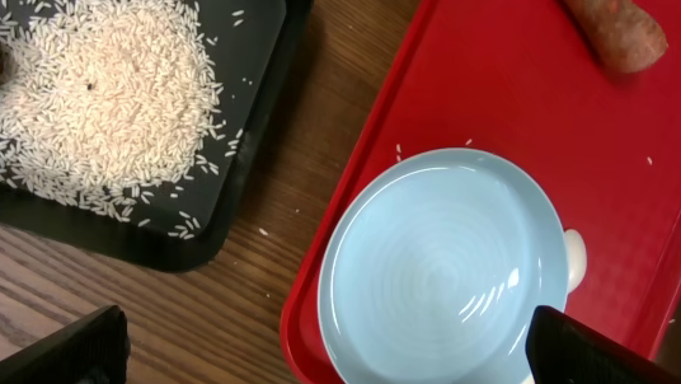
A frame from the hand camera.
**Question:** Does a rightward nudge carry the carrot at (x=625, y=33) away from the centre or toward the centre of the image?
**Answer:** away from the centre

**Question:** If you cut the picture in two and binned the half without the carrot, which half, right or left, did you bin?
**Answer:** left

